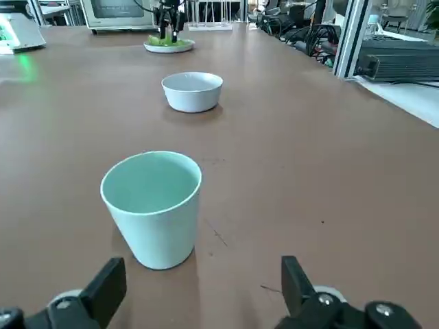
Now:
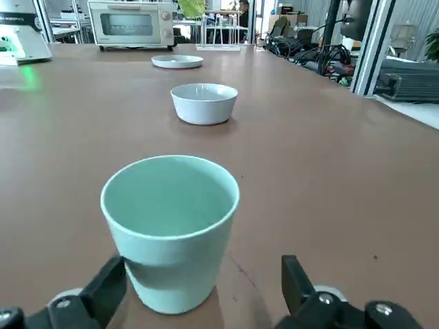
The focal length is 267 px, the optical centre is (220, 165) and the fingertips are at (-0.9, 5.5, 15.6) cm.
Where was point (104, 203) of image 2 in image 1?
[103, 193]
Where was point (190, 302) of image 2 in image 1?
[174, 259]
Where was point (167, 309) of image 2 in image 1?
[157, 265]
